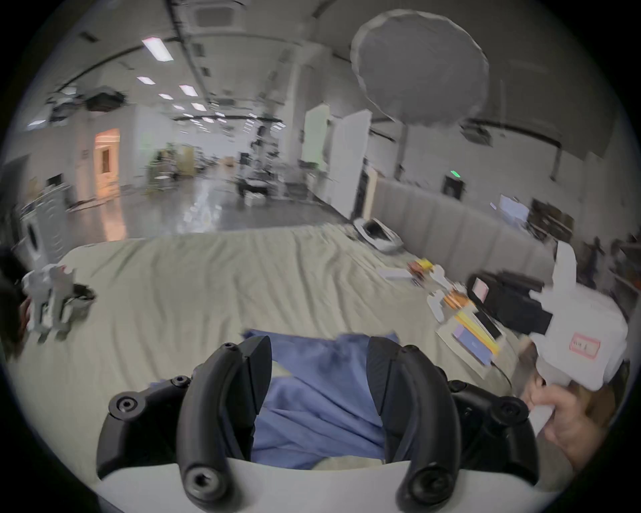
Please give distance of the surface at (x=406, y=334) from the surface at (x=334, y=185).
339.2 cm
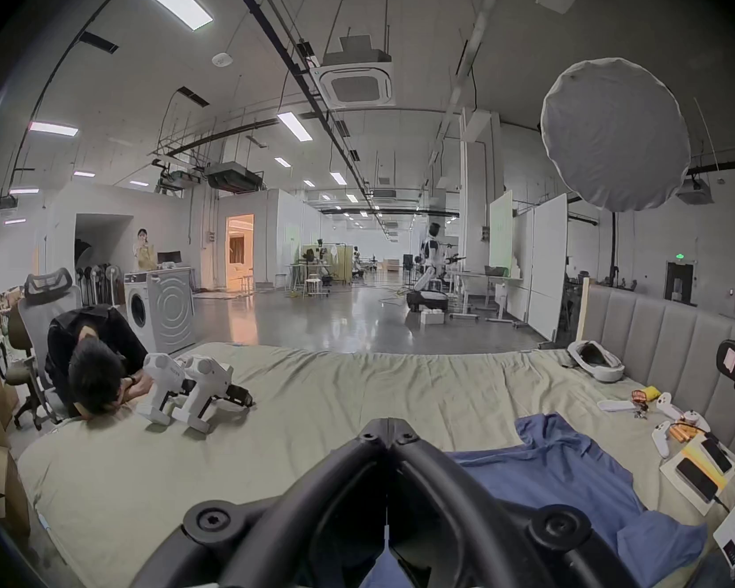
Please give distance of the surface at (x=300, y=106) from the surface at (x=198, y=214).
433.3 cm
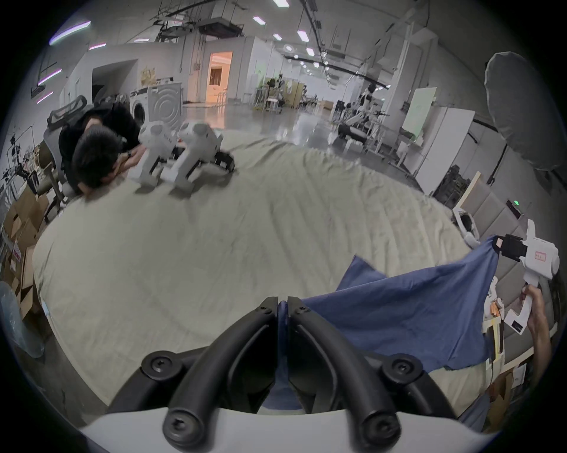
Please give distance of the surface at (x=203, y=206) from the surface at (x=275, y=295).
26.7 cm
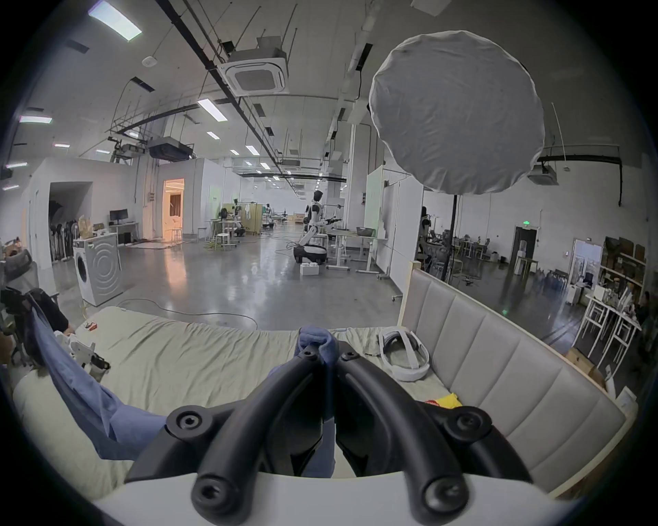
Please give distance of the surface at (x=379, y=268) from the surface at (x=225, y=182).
627.0 cm
